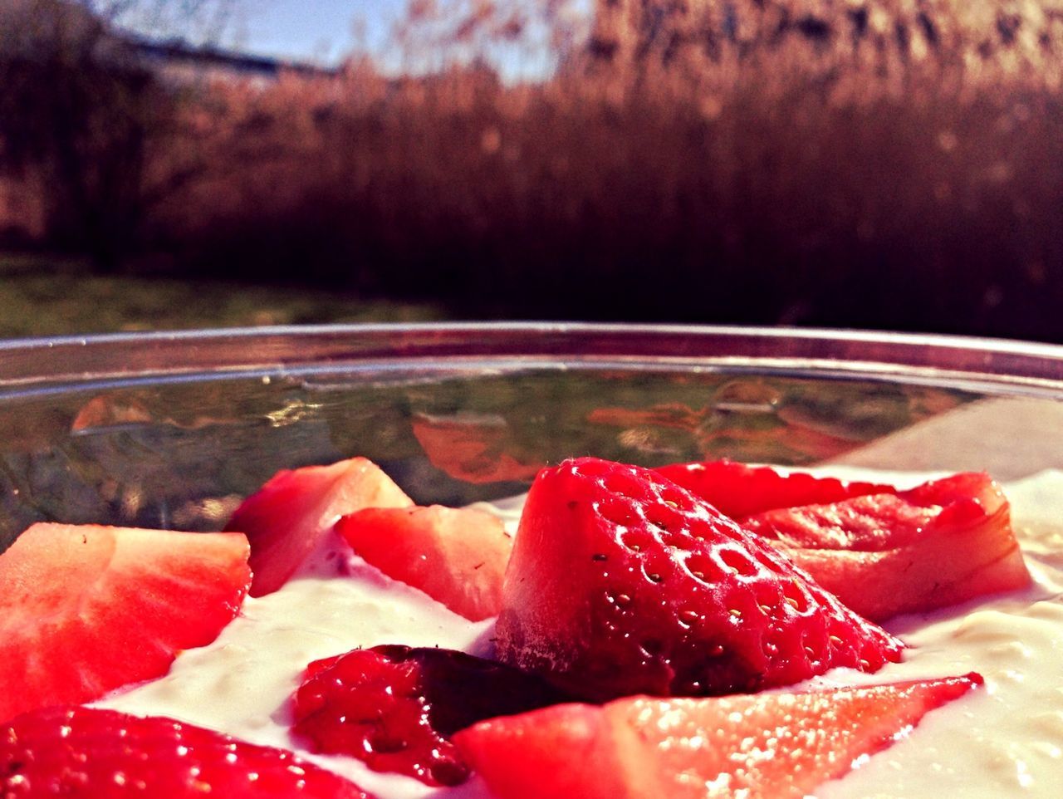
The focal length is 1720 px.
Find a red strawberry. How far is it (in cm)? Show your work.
Pixel: (661, 595)
Endpoints: (511, 556), (897, 659)
Size in pixels = √((897 - 511)² + (659 - 556)²) = 400 px
Actual size ≈ 2.9 cm
Depth = focal length · actual size / size in pixels = 1720 · 2.9 / 400 = 12.5 cm
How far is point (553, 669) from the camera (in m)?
0.125
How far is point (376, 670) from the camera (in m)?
0.122
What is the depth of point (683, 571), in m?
0.124
